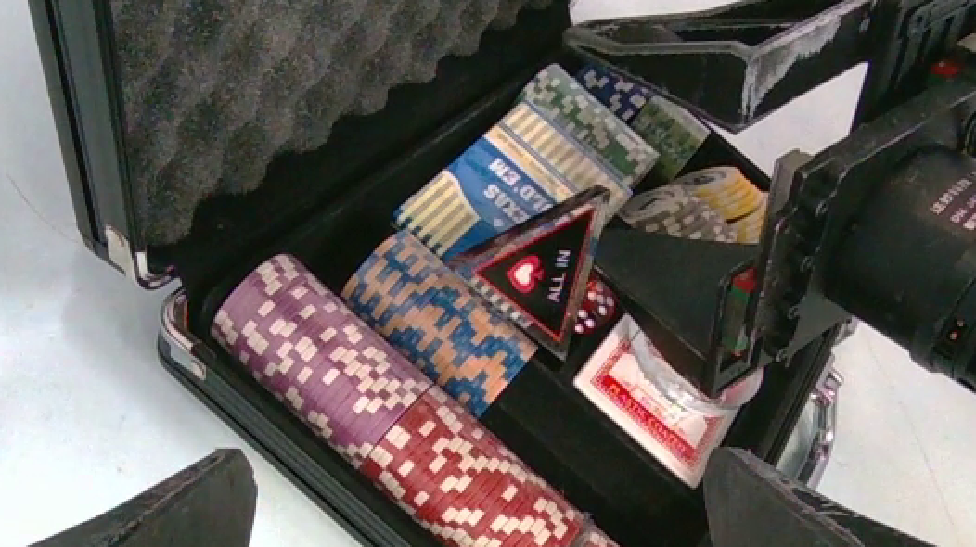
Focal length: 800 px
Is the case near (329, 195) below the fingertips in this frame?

no

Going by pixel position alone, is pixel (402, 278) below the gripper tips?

no

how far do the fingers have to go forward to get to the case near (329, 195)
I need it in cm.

about 15.9 cm

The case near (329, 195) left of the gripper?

yes

